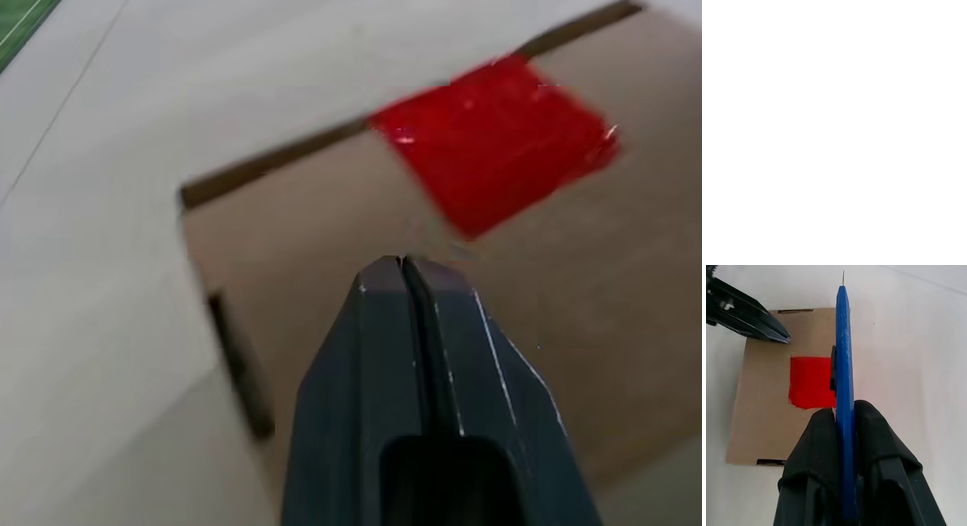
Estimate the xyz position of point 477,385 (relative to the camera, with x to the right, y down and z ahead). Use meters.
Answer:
(0.015, 0.014, 0.062)

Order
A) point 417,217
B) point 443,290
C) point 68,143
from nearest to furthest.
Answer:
point 443,290, point 417,217, point 68,143

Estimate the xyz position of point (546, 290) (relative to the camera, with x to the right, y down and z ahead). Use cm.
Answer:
(3.6, 0.5, 9.9)

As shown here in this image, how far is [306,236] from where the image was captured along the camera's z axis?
11.5 centimetres

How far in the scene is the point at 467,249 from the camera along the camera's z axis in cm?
10.8

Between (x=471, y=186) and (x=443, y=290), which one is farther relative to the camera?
(x=471, y=186)

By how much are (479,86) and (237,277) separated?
0.256 feet

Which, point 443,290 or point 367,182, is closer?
point 443,290

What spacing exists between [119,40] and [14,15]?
0.089 metres

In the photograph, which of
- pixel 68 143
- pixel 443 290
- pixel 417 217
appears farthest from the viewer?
pixel 68 143

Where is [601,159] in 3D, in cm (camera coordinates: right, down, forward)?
(5.5, -2.3, 11.5)

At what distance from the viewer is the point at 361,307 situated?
0.073m

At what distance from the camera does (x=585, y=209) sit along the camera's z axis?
108mm

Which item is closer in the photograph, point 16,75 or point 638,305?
point 638,305

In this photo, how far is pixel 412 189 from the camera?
0.393ft

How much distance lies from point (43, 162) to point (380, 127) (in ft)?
0.606

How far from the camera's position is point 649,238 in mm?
100

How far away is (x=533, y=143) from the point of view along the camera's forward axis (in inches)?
4.78

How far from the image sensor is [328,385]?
65 mm

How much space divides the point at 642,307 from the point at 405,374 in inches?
2.11

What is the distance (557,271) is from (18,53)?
0.343 m

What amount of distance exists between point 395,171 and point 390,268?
0.142ft

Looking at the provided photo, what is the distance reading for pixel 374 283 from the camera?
7.8cm
